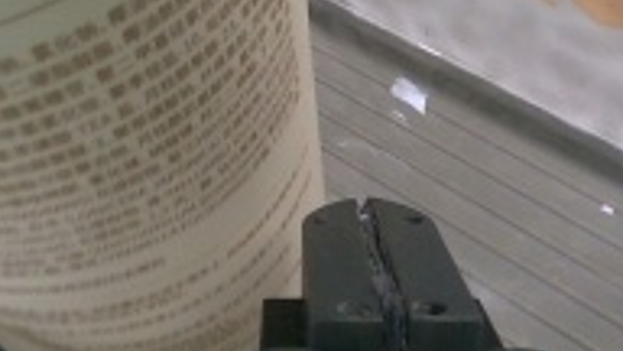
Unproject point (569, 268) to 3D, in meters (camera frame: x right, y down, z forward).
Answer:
(0.069, 0.025, 0.189)

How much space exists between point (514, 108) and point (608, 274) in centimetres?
5.8

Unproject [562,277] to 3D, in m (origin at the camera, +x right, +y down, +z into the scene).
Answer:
(0.067, 0.027, 0.188)

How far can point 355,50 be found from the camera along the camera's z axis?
23.6cm

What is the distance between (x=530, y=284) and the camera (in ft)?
0.614

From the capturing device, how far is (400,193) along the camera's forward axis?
205mm

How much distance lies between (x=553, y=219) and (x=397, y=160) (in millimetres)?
47

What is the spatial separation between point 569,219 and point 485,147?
0.106ft

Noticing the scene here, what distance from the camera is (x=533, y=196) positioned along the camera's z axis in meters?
0.202

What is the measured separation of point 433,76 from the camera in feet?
0.745

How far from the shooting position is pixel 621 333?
178mm

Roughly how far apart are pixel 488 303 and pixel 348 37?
102mm

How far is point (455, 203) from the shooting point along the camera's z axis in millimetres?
202

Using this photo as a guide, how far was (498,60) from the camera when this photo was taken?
21.6cm

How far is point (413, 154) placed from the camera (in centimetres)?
21.3

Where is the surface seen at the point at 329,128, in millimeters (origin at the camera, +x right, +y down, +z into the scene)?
(5, -14, 220)
